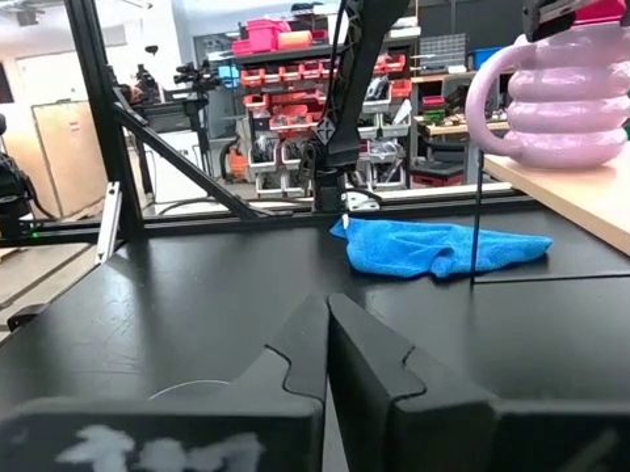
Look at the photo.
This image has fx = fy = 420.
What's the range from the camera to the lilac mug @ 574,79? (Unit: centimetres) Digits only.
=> 30.8
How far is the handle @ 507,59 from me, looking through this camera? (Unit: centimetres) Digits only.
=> 32.1
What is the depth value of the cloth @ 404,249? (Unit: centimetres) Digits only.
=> 54.6
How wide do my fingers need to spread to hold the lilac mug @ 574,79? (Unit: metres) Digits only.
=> 0.115
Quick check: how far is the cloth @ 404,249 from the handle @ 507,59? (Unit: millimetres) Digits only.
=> 273
